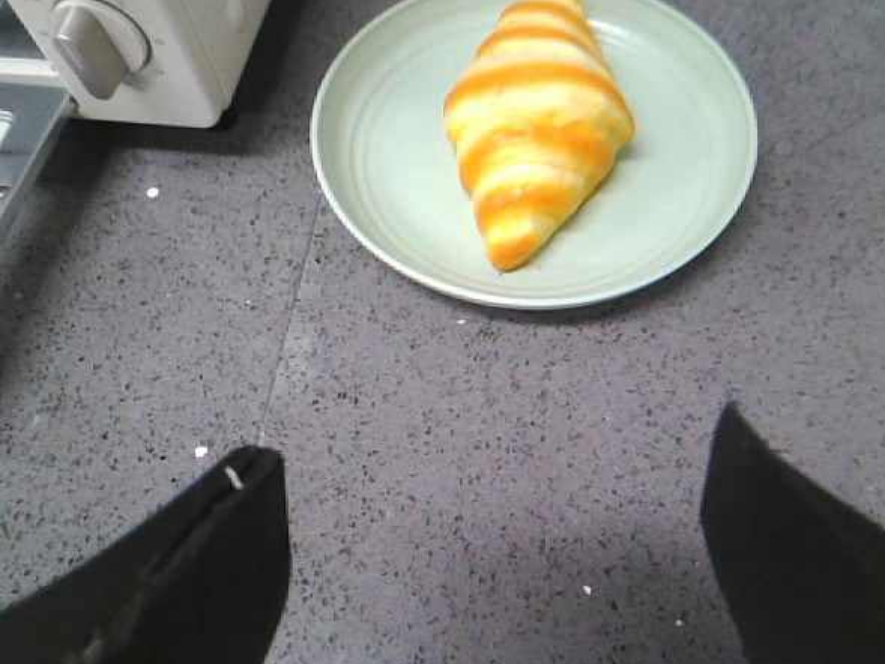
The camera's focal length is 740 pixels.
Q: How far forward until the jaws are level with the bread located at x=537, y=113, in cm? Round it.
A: 21 cm.
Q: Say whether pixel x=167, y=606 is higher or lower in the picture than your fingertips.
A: Lower.
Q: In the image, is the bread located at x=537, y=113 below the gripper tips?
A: No.
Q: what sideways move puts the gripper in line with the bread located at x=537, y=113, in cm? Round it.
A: 2 cm to the right.
